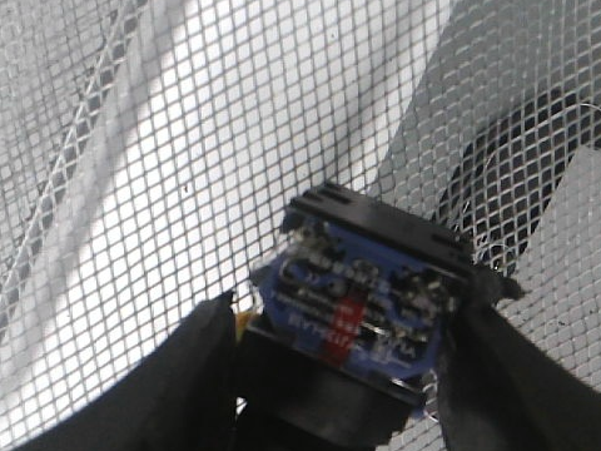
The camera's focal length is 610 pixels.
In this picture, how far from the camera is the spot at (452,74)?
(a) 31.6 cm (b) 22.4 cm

(b) 22.4 cm

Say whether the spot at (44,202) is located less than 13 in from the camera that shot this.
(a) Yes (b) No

(a) Yes

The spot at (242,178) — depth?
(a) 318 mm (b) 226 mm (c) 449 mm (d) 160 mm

(b) 226 mm

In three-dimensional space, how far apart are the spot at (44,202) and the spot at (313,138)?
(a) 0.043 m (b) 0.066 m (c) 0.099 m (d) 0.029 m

(c) 0.099 m

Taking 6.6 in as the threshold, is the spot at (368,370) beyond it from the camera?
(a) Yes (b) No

(b) No

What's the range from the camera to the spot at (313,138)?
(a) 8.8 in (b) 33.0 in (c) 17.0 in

(a) 8.8 in

